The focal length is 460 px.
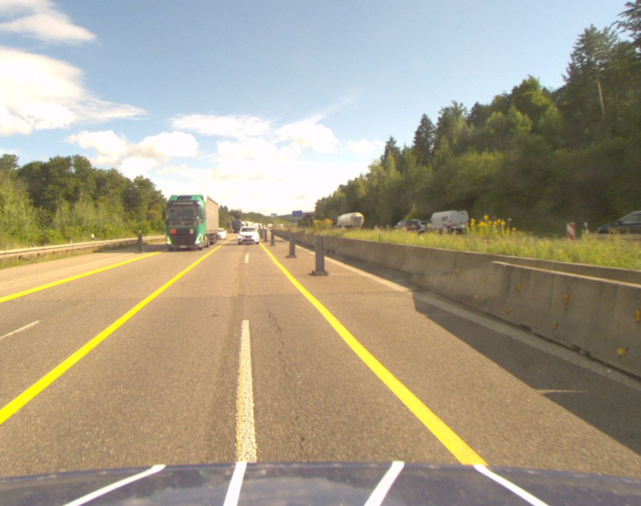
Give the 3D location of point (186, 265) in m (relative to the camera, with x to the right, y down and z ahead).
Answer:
(-5.94, 0.53, 19.56)

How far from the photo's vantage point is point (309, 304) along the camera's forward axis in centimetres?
974

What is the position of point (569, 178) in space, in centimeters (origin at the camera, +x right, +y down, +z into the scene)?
(2059, -645, 4346)

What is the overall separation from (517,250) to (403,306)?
8.41 feet

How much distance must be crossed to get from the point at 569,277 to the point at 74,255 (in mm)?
26187

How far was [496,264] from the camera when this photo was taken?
985cm

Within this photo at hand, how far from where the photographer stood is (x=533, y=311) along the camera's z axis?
274 inches

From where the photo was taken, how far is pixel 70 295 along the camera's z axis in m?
11.2

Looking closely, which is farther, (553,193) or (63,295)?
(553,193)

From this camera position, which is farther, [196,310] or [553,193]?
[553,193]

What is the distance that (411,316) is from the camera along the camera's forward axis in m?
8.56

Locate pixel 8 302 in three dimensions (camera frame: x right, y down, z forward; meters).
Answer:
(-7.38, 1.20, 9.96)

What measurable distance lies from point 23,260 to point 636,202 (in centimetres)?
4002

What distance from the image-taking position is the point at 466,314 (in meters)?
8.75

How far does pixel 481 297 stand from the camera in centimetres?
863

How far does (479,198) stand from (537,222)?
13.9 meters

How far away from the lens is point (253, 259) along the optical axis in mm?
22003

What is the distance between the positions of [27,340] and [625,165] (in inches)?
1663

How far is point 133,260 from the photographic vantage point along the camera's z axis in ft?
75.0

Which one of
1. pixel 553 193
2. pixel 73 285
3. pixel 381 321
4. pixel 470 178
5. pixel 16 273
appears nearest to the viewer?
pixel 381 321

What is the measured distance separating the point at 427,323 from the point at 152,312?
505cm

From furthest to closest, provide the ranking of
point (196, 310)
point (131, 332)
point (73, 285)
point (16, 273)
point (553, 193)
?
1. point (553, 193)
2. point (16, 273)
3. point (73, 285)
4. point (196, 310)
5. point (131, 332)

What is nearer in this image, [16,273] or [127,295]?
[127,295]
